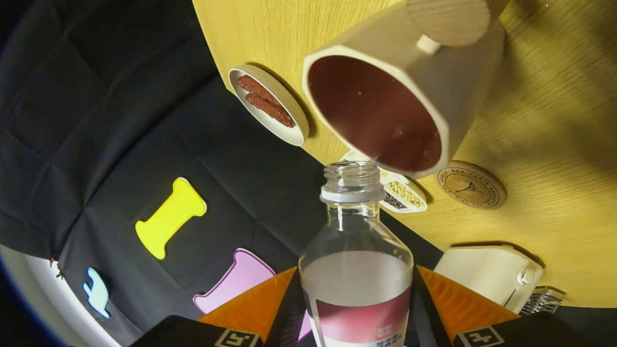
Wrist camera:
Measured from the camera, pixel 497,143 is 19.4 cm away.
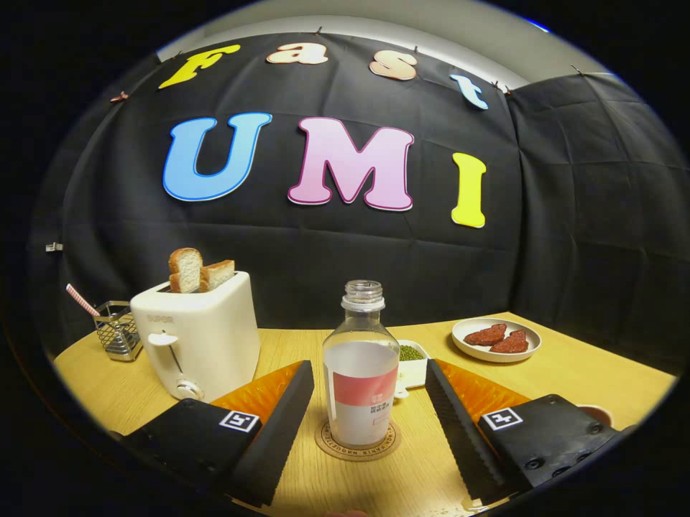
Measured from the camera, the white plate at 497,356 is 30.2 cm away.
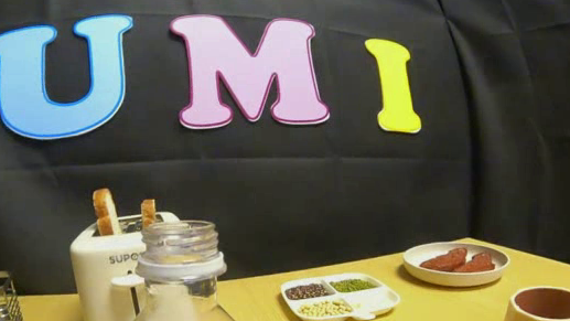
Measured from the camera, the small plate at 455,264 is 56.1 cm away.
